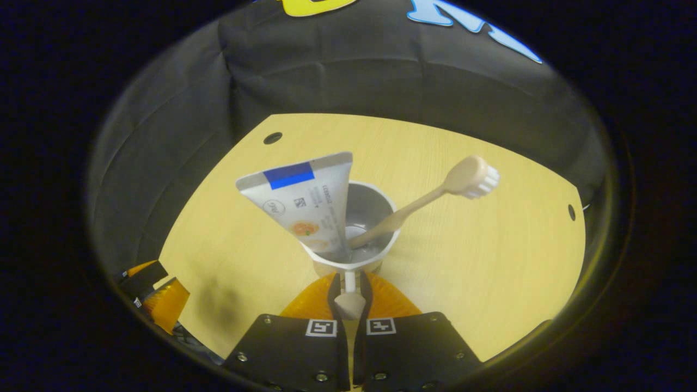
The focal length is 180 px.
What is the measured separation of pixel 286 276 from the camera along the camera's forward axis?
261 millimetres

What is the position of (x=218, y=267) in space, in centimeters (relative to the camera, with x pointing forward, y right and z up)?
(29.1, -26.2, -13.0)

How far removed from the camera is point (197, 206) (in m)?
0.43

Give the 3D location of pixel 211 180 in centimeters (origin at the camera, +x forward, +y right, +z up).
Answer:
(48.3, -45.0, 12.6)

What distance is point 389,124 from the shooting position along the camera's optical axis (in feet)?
1.52

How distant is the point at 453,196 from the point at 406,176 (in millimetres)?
105

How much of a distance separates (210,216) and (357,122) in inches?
20.70

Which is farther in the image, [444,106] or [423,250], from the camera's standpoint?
[444,106]

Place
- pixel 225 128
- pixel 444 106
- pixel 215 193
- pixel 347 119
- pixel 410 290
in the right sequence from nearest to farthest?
pixel 410 290, pixel 444 106, pixel 215 193, pixel 347 119, pixel 225 128

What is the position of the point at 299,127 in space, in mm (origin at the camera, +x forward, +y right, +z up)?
(532, -146, 327)

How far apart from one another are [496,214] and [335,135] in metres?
0.46

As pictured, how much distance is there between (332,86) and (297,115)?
0.25m

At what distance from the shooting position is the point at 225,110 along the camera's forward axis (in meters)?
0.55

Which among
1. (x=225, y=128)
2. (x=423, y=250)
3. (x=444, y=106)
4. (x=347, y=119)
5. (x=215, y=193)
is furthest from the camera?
(x=225, y=128)

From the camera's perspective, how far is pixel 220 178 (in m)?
0.47

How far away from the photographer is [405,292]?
0.21m

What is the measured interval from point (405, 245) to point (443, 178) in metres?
0.18

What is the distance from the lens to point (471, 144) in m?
0.36

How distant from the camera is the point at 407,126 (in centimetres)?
44.8

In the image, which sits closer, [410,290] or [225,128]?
[410,290]

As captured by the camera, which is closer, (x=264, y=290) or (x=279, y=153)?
(x=264, y=290)

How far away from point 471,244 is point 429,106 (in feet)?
1.26

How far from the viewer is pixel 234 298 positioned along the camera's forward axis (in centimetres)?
24.8
